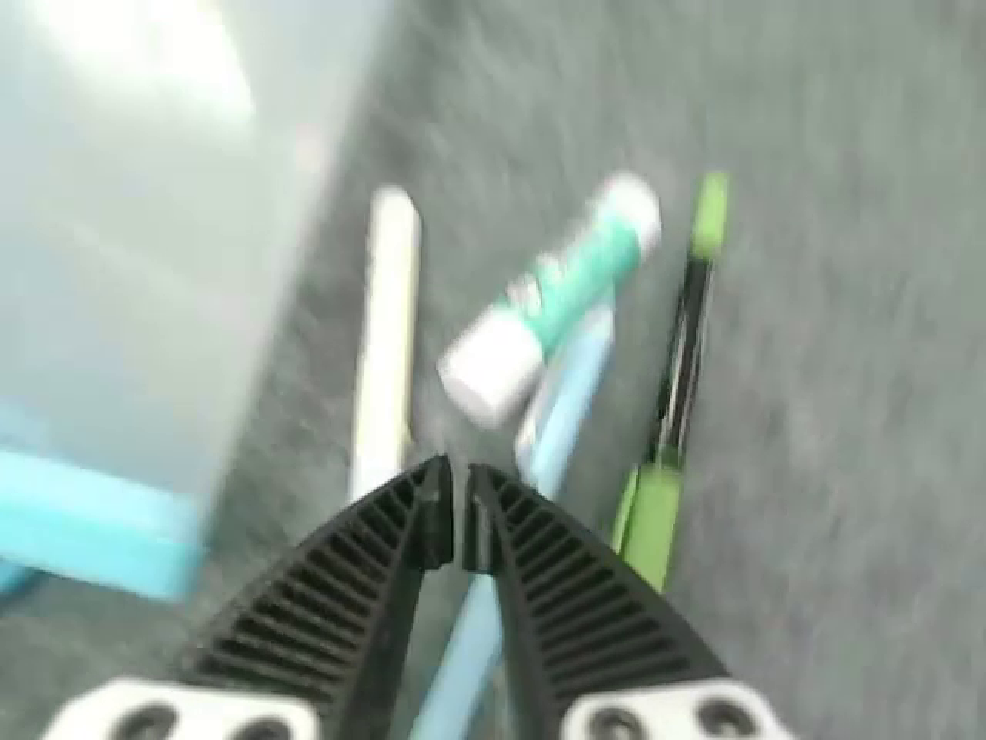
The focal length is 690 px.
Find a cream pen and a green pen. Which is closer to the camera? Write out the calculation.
Cream pen: at (385, 332), depth ≈ 17.8 cm
Green pen: at (684, 341), depth ≈ 21.4 cm
Depths: 17.8 < 21.4
Closer: cream pen
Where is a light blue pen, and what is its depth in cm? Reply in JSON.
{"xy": [563, 404], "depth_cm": 19.4}
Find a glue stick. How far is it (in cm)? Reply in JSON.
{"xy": [556, 292], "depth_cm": 18.8}
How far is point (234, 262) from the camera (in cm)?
17.8
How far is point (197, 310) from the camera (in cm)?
17.2
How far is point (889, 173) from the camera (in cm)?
26.7
